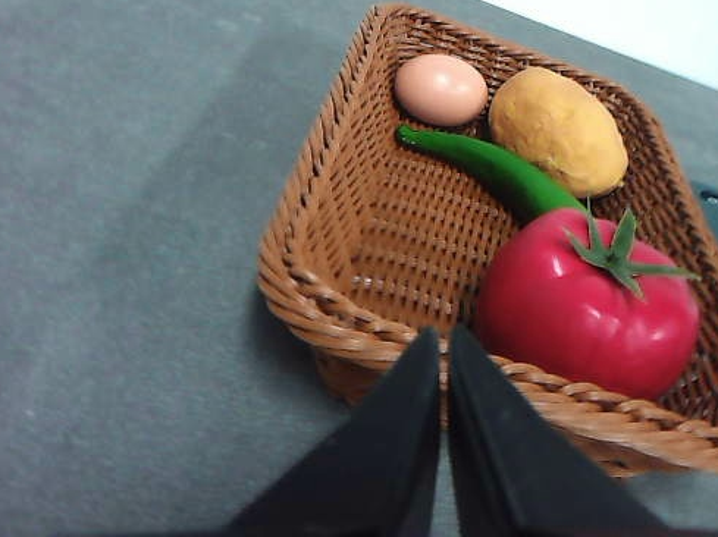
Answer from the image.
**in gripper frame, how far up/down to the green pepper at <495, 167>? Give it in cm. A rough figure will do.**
Down 5 cm.

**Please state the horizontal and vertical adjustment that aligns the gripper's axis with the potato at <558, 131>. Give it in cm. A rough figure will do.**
Right 6 cm / down 3 cm.

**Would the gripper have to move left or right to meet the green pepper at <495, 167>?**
Right.

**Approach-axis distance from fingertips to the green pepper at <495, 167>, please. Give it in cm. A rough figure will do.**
Approximately 24 cm.

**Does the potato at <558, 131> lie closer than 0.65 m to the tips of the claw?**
Yes.

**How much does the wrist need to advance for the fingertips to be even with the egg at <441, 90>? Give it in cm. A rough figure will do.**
Approximately 28 cm.

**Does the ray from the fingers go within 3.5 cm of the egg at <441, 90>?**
Yes.

